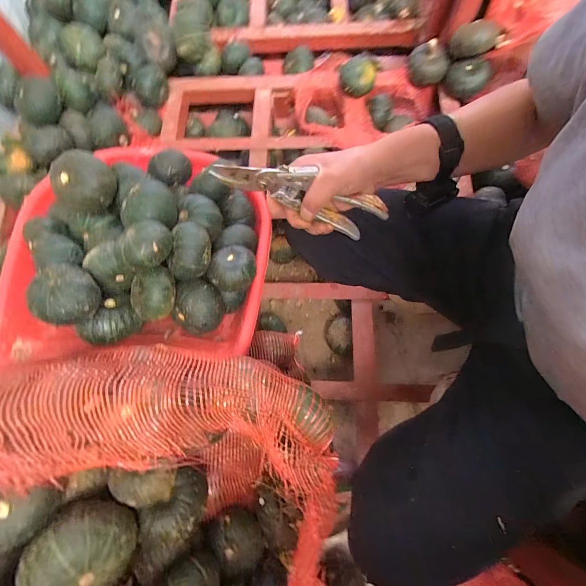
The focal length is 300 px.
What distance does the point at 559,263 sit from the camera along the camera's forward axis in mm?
205

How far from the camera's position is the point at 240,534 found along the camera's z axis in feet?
1.51

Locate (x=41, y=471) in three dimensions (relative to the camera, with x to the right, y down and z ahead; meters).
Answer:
(-0.262, 0.185, 0.311)

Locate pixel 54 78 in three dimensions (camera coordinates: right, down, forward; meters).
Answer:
(-0.625, -0.561, 0.783)

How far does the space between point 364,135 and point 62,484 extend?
97.7 cm

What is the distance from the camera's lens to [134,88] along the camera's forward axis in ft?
2.80

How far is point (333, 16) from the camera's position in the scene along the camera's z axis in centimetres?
101.0

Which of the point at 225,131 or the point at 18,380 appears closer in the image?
the point at 18,380

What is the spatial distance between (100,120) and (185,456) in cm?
85.0

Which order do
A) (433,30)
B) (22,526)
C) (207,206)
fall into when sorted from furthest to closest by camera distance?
1. (433,30)
2. (207,206)
3. (22,526)

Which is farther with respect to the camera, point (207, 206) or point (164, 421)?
point (207, 206)

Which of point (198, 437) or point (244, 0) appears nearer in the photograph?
point (198, 437)

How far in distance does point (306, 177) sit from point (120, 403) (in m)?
0.33

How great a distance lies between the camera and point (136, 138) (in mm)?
844

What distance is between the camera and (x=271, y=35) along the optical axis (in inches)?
38.56

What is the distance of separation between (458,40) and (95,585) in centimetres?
129.6

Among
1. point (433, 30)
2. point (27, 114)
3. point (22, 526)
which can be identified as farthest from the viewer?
point (433, 30)

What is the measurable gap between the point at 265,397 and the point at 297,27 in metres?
1.18

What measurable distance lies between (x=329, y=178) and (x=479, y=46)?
869 millimetres

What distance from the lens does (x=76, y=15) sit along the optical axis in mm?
896

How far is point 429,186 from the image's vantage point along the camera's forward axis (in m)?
0.39

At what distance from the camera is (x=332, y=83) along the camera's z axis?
3.180 feet

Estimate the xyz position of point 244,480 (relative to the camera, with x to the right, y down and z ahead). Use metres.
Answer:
(-0.082, 0.315, 0.501)
